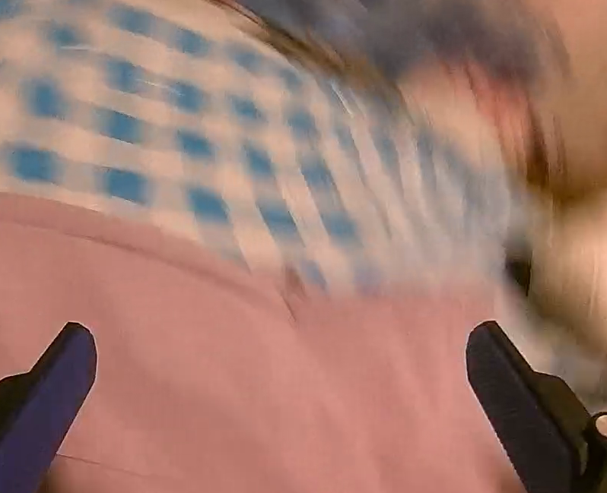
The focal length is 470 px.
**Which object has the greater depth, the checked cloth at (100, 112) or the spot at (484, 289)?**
The spot at (484, 289) is further away.

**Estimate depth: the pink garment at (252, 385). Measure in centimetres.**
Roughly 39.9 cm from the viewpoint.

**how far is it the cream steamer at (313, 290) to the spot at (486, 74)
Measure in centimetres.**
I don't see a cream steamer.

